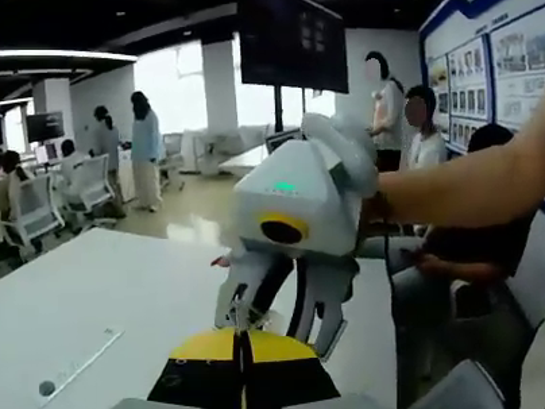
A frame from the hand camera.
For point (x=208, y=141) and point (x=170, y=325), which is farther from the camera?
point (x=208, y=141)

Which would the camera see as farther away: point (x=440, y=266) or point (x=122, y=51)?
point (x=122, y=51)

Compute the depth of point (x=12, y=157) in camera coordinates. Report lengths in m. Roughly is fine.
1.72

Which one is less deep in the scene, point (x=355, y=358) or point (x=340, y=137)?
point (x=340, y=137)

